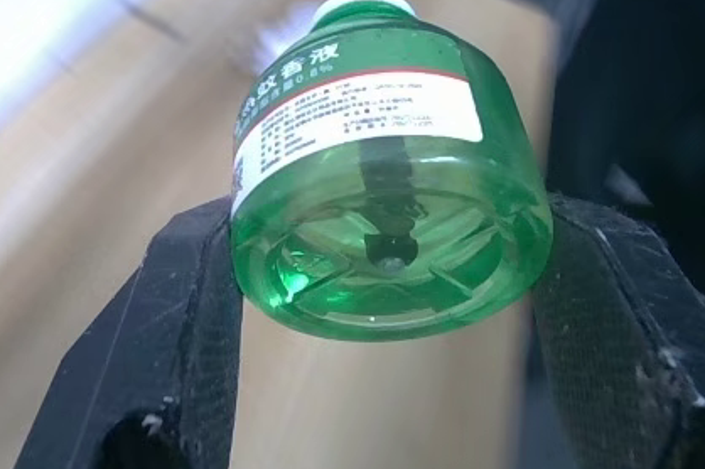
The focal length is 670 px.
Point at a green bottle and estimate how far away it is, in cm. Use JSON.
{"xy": [392, 218], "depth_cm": 8.0}
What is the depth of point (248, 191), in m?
0.083
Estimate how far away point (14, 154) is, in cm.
36.4
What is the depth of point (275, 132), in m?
0.085
